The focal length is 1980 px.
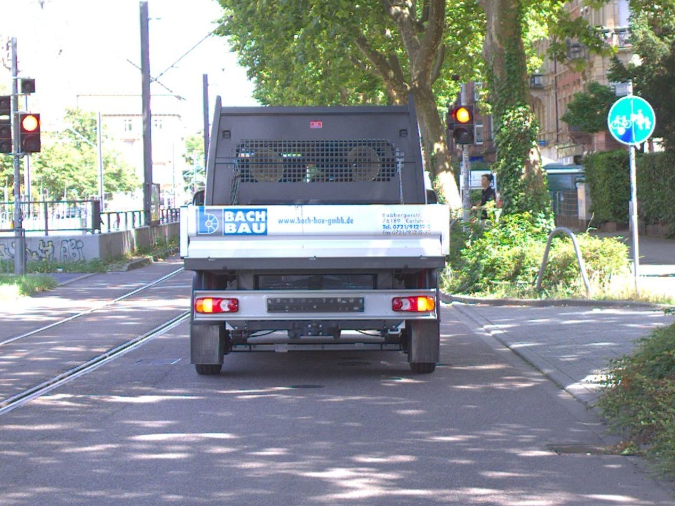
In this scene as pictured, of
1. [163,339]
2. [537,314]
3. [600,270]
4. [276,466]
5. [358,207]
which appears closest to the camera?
[276,466]

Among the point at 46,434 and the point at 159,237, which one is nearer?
the point at 46,434

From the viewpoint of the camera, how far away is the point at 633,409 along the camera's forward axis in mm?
12054

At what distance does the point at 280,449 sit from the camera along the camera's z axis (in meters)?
11.8

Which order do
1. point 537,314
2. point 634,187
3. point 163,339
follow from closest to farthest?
point 163,339
point 537,314
point 634,187

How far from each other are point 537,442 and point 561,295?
44.5 feet

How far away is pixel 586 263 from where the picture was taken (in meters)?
25.8

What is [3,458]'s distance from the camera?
11421 mm

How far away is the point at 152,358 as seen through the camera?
18.2 meters

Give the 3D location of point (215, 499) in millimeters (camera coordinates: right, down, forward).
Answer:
(-607, 1214, 9877)

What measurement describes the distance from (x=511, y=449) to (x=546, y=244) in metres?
15.6

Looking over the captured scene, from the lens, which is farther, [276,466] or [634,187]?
[634,187]

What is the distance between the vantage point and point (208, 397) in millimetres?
14868

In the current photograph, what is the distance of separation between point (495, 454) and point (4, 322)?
13751 mm

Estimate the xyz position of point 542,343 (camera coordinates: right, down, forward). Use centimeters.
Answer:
(200, 88, 1932)

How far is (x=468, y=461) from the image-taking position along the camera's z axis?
11.3 m

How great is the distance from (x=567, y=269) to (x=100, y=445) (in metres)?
15.3

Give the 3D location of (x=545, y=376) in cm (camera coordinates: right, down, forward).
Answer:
(172, 101, 1640)

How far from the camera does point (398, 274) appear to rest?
15.7m

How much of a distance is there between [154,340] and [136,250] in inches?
1004

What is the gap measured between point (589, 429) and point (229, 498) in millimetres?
3473

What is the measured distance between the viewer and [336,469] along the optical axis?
430 inches

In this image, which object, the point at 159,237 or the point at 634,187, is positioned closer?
the point at 159,237
